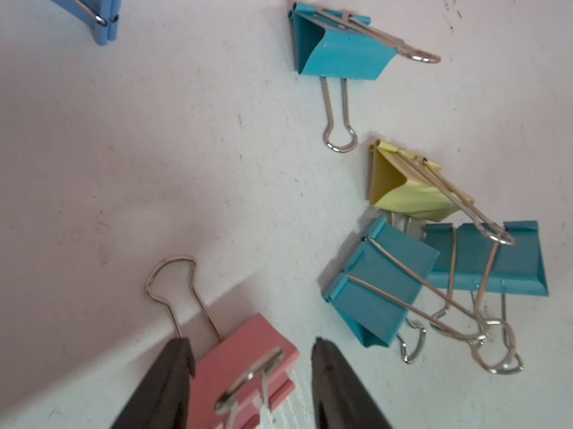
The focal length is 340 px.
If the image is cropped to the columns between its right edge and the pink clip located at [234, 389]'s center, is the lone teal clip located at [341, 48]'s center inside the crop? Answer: Yes.
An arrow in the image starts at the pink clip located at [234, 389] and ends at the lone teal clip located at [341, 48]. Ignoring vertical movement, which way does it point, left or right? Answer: Right.
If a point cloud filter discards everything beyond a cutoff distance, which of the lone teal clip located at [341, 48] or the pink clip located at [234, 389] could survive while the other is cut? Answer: The pink clip.
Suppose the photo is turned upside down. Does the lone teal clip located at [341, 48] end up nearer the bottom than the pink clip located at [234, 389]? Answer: Yes.
